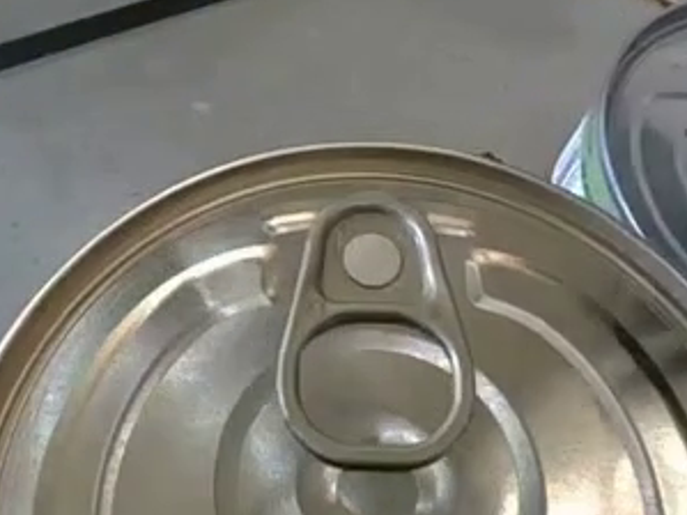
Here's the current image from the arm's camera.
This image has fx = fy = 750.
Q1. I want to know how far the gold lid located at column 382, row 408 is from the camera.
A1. 8.5 cm

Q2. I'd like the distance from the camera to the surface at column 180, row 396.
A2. 8.5 cm

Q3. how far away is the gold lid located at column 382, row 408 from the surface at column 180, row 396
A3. 2.3 cm

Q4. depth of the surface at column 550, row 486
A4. 8.5 cm

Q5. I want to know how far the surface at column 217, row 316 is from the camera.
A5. 8.9 cm

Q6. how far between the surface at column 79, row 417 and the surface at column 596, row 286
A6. 6.4 cm

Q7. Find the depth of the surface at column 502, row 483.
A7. 8.4 cm

